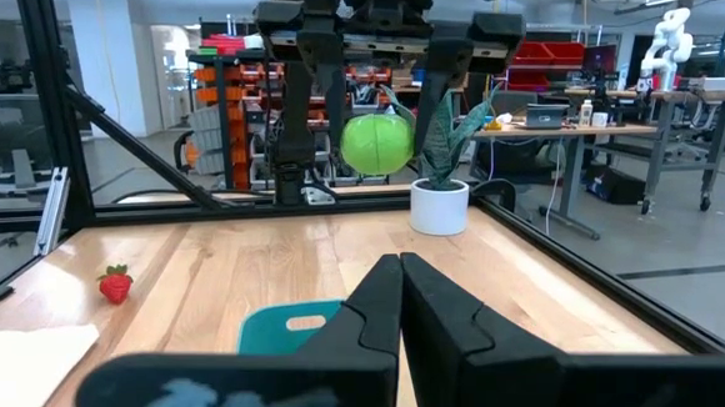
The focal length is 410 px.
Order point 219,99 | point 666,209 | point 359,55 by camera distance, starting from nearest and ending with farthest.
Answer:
point 359,55 < point 219,99 < point 666,209

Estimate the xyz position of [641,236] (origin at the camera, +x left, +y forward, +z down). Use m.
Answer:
(-2.010, 2.898, 0.238)

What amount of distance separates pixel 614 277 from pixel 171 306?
522mm

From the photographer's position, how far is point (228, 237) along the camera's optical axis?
654 mm

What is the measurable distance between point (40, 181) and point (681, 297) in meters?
4.04

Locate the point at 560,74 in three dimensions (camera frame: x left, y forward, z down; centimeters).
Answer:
(-225.4, 457.4, -147.3)

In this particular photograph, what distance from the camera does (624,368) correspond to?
0.112 ft

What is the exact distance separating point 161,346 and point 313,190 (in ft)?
1.53

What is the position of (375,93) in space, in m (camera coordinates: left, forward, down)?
(-0.074, 2.304, -0.633)

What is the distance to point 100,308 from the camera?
44.9 centimetres

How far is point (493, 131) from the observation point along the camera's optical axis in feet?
8.20

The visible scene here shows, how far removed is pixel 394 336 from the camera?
62mm

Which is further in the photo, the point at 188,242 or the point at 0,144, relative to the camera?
the point at 0,144

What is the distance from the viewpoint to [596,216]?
3291 millimetres

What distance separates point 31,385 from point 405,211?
1.930 ft

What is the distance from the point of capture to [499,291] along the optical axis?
1.607 feet

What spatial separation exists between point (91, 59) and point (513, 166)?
4819 millimetres

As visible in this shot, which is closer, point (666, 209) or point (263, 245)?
point (263, 245)

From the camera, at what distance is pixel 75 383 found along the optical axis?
1.112ft

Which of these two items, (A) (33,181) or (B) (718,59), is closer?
(A) (33,181)

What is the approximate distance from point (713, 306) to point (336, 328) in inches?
106.53

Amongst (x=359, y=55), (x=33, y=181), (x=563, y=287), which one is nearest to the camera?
(x=359, y=55)

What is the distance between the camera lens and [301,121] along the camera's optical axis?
68.7 cm
